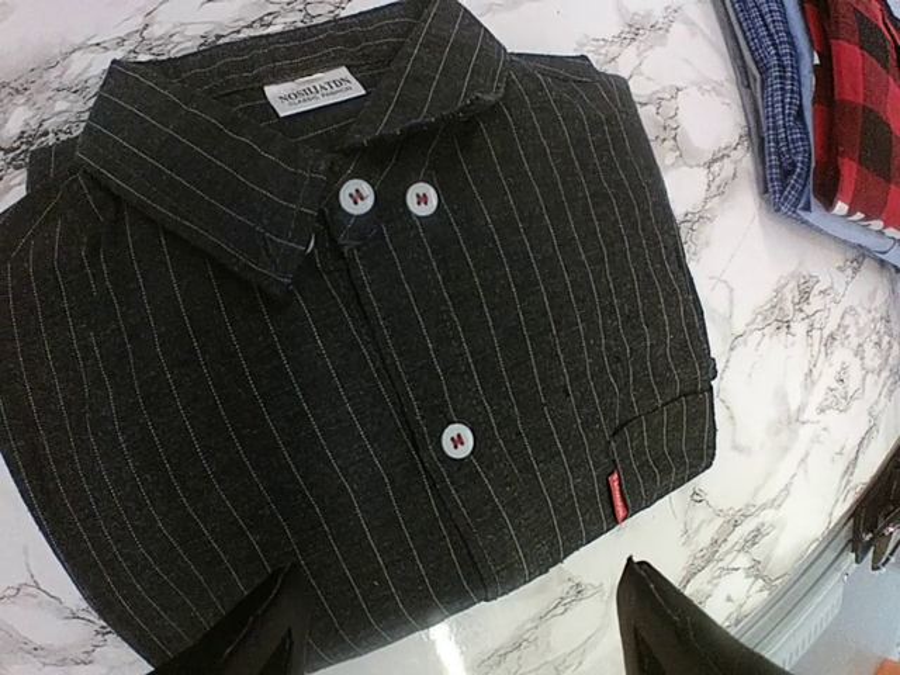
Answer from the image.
Best lateral move for the gripper to line up with the black pinstriped shirt at <245, 362>: left.
Gripper direction (vertical, image) to get away from the plaid shirt at <851, 141>: down.
The move from the black pinstriped shirt at <245, 362> to the plaid shirt at <851, 141> in camera left/right, up/down and forward/back is 303 millimeters to the right, 130 millimeters up and 74 millimeters forward.
